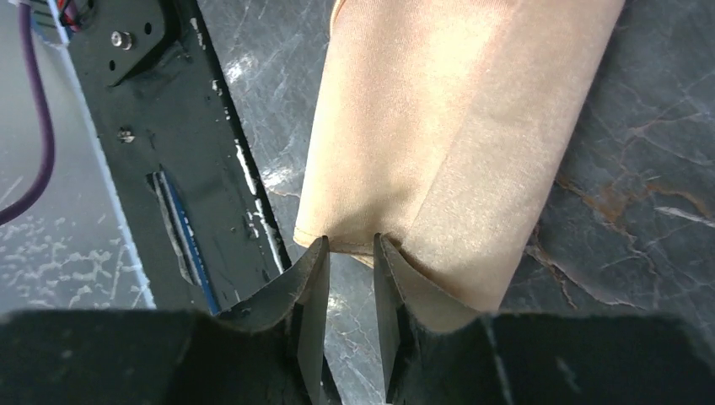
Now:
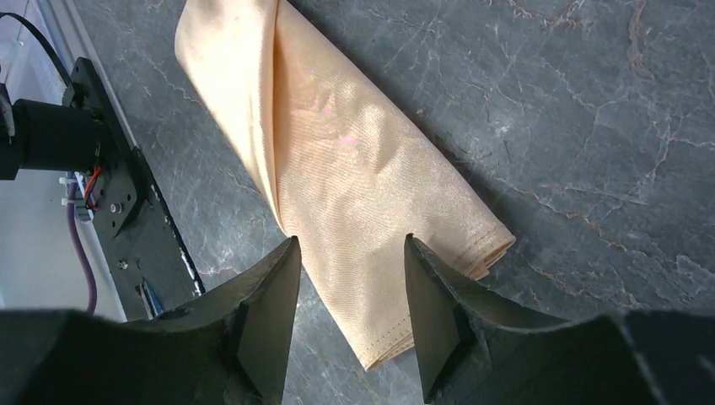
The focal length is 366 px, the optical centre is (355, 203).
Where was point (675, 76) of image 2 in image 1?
out of view
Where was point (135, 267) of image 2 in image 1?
[146, 144]
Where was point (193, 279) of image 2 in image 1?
[253, 195]
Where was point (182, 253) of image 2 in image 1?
[239, 149]
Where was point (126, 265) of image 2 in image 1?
[131, 137]
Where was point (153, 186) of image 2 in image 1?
[196, 22]
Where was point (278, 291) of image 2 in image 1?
on the gripper
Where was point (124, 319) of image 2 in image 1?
[118, 209]
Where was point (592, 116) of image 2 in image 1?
out of view
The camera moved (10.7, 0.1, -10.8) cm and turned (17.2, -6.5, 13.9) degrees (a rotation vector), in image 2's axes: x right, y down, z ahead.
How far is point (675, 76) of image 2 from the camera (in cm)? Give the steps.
In image 1: out of view, so can't triangulate
Depth ≈ 12.8 cm
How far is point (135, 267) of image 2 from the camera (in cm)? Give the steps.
In image 1: (146, 144)
Lens distortion: small
Without the rotation = (146, 144) rotated by (-17.2, 6.5, -13.9) degrees = (200, 299)
Parallax in x = 200 - 135 = 65 px
Pixels from centre = 200 - 355 = -155 px
Depth = (focal length * move right - pixels from centre * move ahead) / parallax = (366 * 10.7 - (-155) * (-10.8)) / 65 = (3916.2 - 1674) / 65 = 2242.2 / 65 = 34.5 cm
